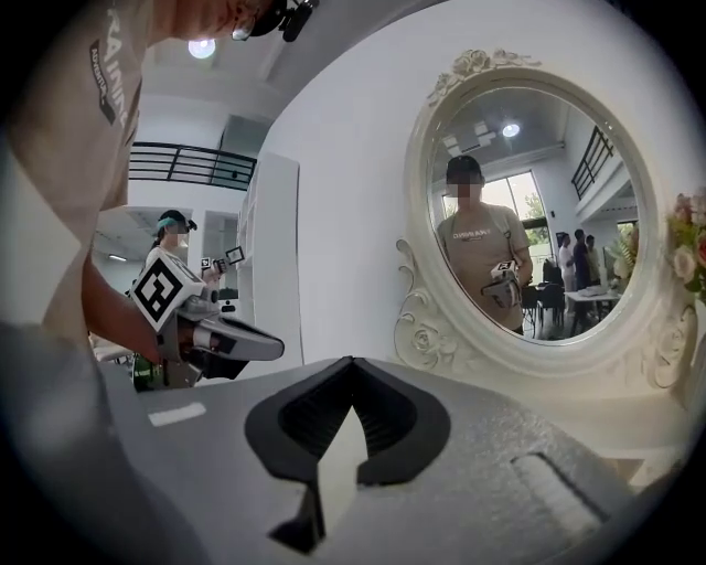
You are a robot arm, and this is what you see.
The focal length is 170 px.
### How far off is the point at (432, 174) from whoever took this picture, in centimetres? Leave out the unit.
33.6

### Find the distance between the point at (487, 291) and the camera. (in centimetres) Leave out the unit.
26.9

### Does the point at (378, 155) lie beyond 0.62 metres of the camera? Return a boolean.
false

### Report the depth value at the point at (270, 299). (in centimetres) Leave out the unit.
78.8

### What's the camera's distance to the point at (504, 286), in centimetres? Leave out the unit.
24.8

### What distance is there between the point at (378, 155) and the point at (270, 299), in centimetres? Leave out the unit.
77.8

